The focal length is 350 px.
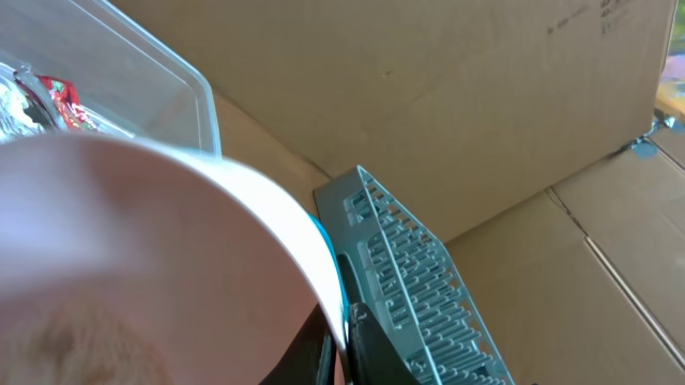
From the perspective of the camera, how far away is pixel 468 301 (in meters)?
0.905

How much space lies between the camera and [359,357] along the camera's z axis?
63mm

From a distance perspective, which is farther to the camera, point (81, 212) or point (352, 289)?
point (352, 289)

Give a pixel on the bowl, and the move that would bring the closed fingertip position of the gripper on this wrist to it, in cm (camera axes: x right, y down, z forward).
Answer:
[127, 257], offset (-8.5, -0.8, 4.2)

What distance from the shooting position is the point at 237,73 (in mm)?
576

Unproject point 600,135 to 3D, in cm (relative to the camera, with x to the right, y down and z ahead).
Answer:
(73.3, -16.6, 98.1)

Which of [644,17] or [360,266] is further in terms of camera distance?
[644,17]

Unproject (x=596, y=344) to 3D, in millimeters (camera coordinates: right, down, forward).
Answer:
(690, 413, 939)

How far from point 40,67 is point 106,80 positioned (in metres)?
0.046

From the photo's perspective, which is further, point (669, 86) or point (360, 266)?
point (669, 86)

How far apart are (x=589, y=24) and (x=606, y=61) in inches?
5.58

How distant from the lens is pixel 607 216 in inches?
40.95

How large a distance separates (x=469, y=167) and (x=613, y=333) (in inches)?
23.56

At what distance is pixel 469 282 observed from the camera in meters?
1.153

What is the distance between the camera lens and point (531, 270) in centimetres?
107.9

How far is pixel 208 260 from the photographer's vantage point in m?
0.138

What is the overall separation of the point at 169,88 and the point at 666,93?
4.706 ft

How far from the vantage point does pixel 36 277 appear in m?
0.124
